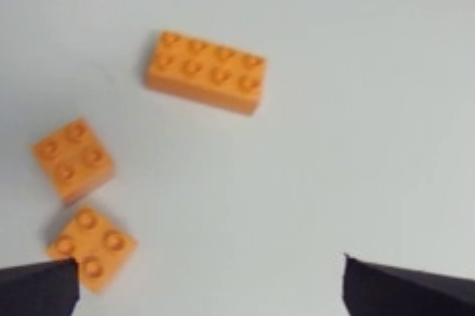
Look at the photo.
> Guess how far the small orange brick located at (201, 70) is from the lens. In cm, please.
24.4
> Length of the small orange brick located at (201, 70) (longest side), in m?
0.062
